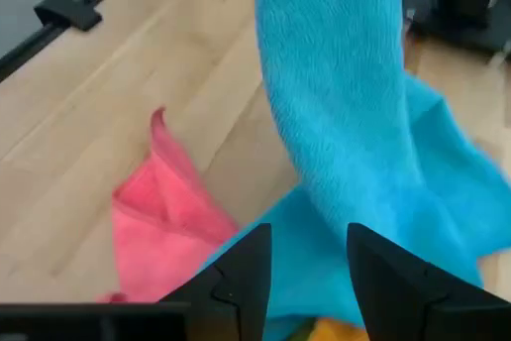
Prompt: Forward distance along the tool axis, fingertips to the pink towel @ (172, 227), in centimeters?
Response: 9.0

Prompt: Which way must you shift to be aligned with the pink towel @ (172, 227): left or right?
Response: left

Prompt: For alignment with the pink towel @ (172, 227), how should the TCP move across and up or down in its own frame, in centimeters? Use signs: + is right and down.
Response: [-8.4, 4.7]

